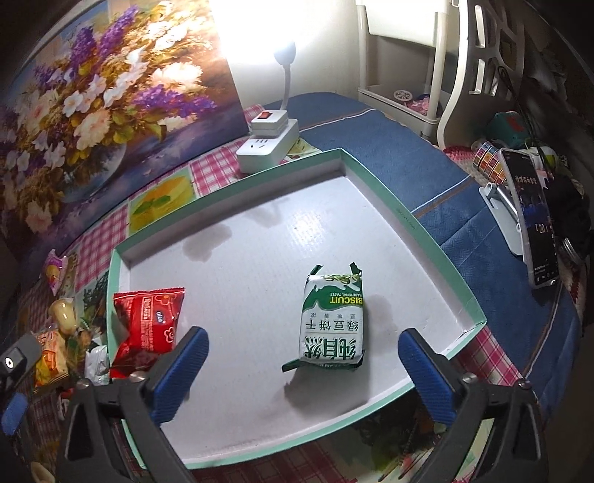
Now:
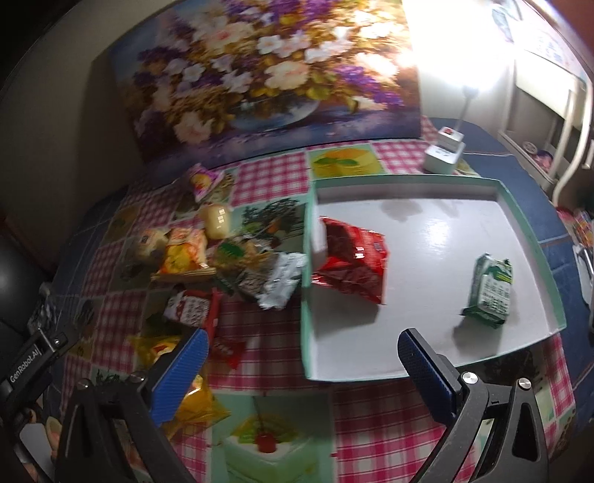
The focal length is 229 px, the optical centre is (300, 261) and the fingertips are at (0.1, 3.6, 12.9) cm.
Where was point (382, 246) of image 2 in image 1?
[168, 312]
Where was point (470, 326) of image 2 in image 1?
[309, 378]
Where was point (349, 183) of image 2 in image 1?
[145, 235]
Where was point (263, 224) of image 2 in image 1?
[95, 307]
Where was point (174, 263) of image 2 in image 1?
[41, 375]
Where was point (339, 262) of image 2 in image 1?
[122, 350]
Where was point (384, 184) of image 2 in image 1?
[183, 219]
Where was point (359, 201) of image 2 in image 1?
[163, 250]
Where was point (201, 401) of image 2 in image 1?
out of view
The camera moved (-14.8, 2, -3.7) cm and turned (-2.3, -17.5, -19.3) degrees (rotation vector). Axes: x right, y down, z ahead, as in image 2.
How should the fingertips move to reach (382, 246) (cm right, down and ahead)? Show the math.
Same point in image 1: (168, 312)
Lens distortion: too large to triangulate
Estimated depth ≈ 21.8 cm
Right of the camera ≈ 8.2 cm
Down from the camera ≈ -1.5 cm
From the fingertips = (right, down, depth) - fingertips = (8.2, -1.5, 21.8) - (0.1, 3.6, 12.9) = (8.1, -5.1, 8.9) cm
Would closing now pinch that exact spot? no
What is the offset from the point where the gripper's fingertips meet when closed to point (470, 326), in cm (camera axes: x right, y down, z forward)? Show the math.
Same point in image 1: (309, 378)
Lens distortion: too large to triangulate
Estimated depth ≈ 18.4 cm
Right of the camera ≈ 17.8 cm
Down from the camera ≈ 6.9 cm
From the fingertips = (right, down, depth) - fingertips = (17.8, 6.9, 18.4) - (0.1, 3.6, 12.9) = (17.7, 3.3, 5.5) cm
Would closing now pinch that exact spot? no
